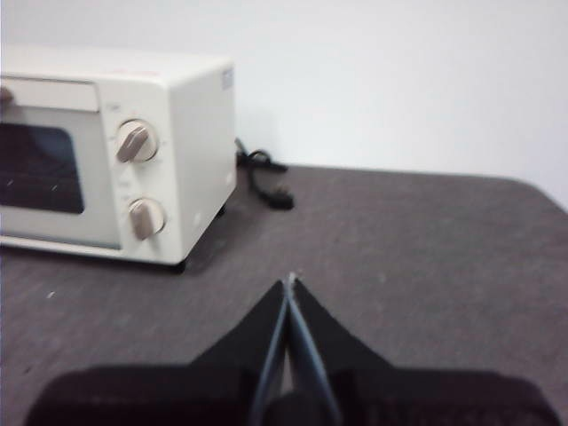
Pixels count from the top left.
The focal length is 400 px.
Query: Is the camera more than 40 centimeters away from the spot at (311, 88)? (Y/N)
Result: Y
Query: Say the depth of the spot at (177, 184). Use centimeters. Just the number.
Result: 37.4
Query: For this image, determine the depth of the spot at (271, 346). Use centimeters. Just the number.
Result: 8.8
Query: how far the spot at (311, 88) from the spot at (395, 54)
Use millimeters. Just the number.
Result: 152
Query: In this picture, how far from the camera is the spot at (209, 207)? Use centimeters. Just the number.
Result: 47.2
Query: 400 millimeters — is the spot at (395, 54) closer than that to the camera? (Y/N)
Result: N
